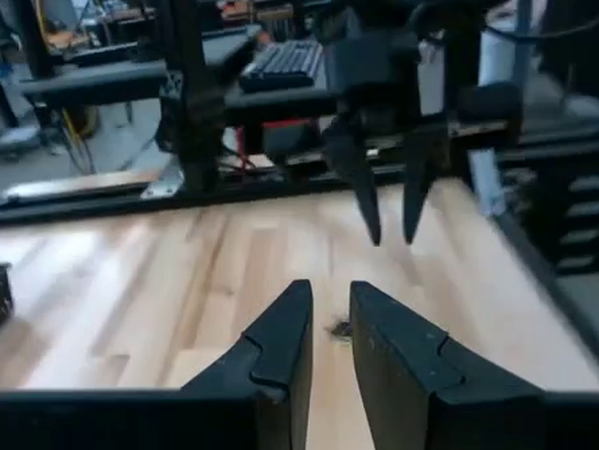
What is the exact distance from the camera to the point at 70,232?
60.3 cm

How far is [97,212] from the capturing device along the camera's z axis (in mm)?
632

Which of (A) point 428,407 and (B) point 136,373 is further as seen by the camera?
(B) point 136,373

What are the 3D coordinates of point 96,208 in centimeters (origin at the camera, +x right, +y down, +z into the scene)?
(-29.8, -2.5, 63.1)

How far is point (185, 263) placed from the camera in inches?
19.55

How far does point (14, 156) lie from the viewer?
3.820 meters

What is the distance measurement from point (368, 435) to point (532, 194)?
44.6 centimetres

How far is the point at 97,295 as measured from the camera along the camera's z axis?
18.22 inches

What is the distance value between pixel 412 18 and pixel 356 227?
0.250m

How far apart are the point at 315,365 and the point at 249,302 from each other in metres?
0.105

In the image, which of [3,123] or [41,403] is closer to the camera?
[41,403]

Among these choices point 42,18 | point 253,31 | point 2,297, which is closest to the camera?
point 2,297

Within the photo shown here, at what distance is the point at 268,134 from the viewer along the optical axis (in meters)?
0.350

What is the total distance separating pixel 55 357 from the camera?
0.387m

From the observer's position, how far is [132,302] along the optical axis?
1.460ft

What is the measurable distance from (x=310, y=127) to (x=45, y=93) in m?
0.804

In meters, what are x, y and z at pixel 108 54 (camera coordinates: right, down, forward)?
(-0.454, -0.404, 1.019)

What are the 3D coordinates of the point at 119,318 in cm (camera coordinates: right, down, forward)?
(-17.8, 9.2, 42.6)

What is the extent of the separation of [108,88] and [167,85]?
1.390ft

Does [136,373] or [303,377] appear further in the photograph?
[136,373]

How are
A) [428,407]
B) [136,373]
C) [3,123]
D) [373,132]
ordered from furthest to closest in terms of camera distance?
[3,123] → [136,373] → [373,132] → [428,407]

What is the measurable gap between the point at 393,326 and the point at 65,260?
1.819ft

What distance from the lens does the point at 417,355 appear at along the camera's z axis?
0.068m
